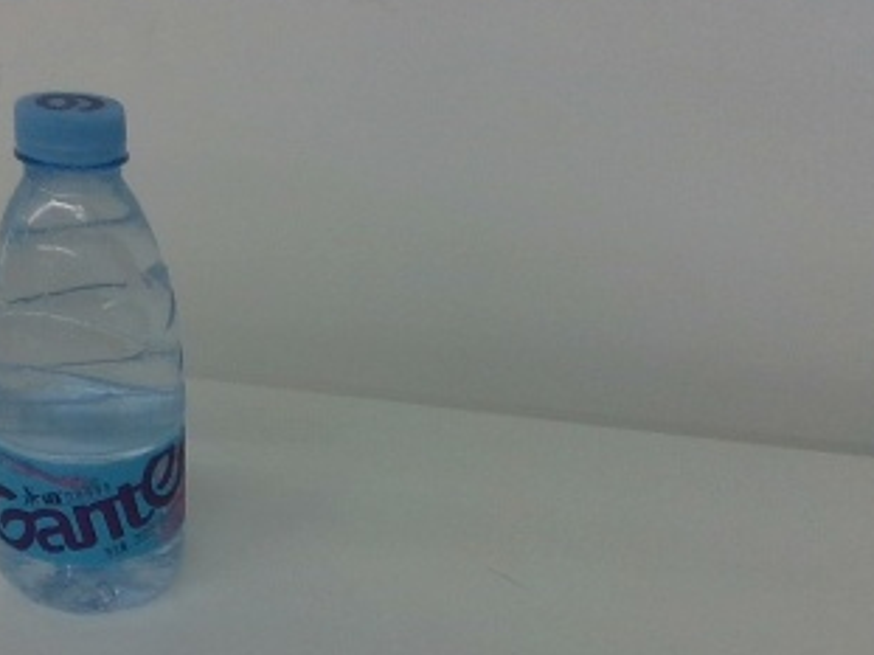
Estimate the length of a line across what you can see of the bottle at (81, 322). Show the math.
Actual size: about 16.3 cm
Edges: (81, 94), (81, 611)
Size in the image = 611 - 94 = 517 px
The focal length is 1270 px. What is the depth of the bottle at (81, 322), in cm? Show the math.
Depth = focal length * actual size / size in the image = 1270 * 16.3 / 517 = 40.0 cm
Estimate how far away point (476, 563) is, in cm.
48.9
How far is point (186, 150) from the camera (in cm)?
60.7
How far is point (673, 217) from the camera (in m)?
0.599
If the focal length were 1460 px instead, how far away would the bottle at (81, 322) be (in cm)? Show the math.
Depth = focal length * actual size / size in the image = 1460 * 16.3 / 517 = 46.0 cm
